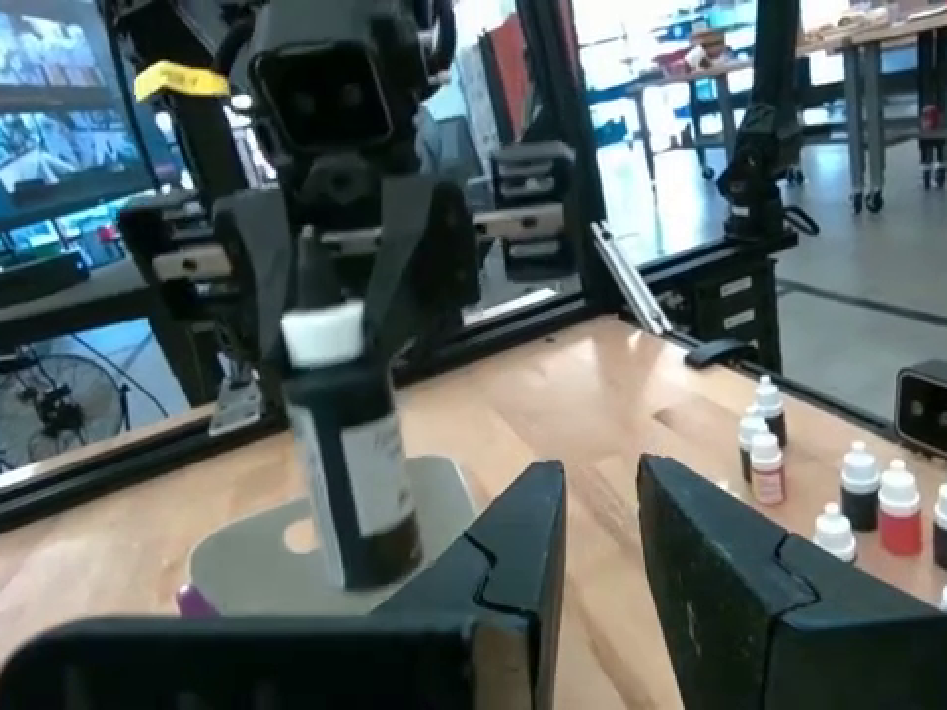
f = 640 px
<question>Any idea how wide the white cap at <322, 332> is? Use a full sentence.</question>
<answer>The width of the white cap at <322, 332> is 0.016 m.</answer>
<question>How far is the monitor at <14, 127> from where the picture was taken? Use a full sentence.</question>
<answer>The depth of the monitor at <14, 127> is 1.037 m.</answer>
